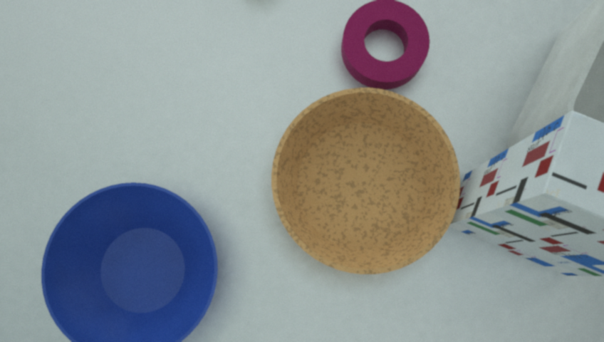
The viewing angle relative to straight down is 9 degrees.
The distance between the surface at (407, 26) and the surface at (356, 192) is 0.128 meters.
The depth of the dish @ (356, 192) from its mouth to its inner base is 0.031 meters.
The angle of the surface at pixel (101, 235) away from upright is 42 degrees.
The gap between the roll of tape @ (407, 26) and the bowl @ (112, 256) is 0.152 meters.
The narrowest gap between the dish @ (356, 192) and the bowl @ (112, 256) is 0.046 meters.
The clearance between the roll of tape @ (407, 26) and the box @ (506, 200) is 0.080 meters.
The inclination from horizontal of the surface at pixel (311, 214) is 0 degrees.
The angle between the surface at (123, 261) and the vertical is 90 degrees.
